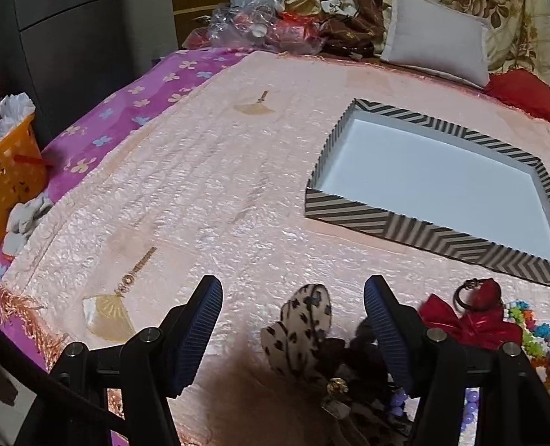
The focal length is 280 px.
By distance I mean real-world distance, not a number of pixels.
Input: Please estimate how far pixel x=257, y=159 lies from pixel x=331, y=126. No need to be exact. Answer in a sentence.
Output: My estimate is 13 cm.
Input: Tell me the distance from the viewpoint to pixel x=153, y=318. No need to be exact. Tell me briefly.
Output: 21 cm or so.
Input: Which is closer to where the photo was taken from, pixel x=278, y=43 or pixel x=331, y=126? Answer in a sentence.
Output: Pixel x=331, y=126 is the nearer one.
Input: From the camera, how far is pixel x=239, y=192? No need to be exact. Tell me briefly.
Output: Estimated at 30 cm.
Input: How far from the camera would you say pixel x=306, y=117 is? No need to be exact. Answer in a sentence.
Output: I'd say 41 cm.
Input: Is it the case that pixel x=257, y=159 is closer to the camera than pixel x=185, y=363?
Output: no
